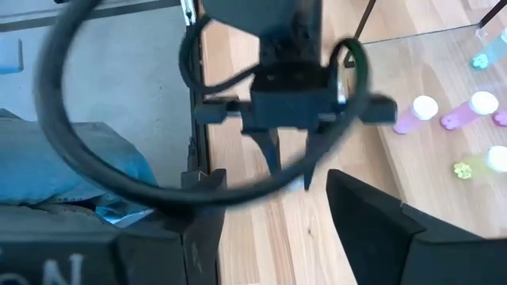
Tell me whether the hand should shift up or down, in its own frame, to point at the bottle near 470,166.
Down
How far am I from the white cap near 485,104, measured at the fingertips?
12.3 inches
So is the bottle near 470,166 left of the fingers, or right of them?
Right
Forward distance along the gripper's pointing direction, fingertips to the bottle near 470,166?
7.9 inches
